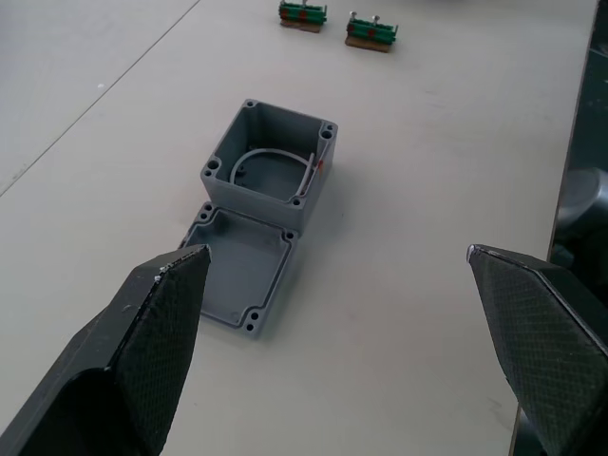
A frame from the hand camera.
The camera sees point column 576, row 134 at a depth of 16 in.
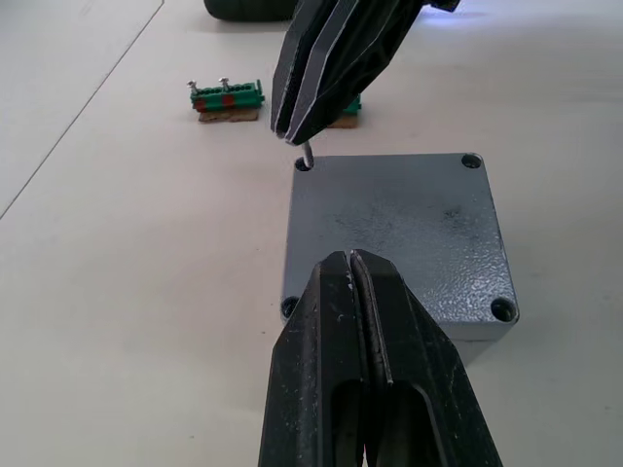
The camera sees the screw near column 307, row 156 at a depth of 6 in.
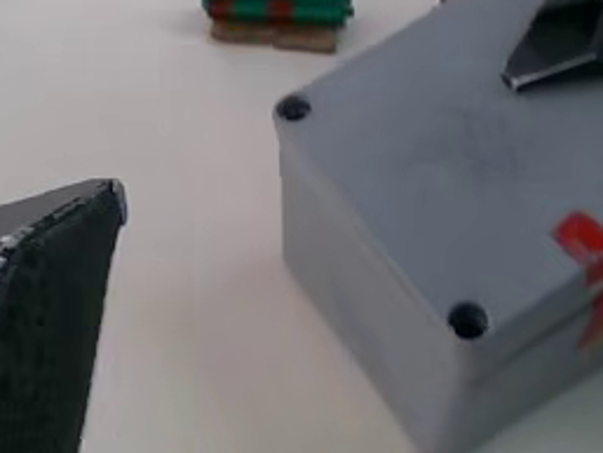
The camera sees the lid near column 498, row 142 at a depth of 7 in.
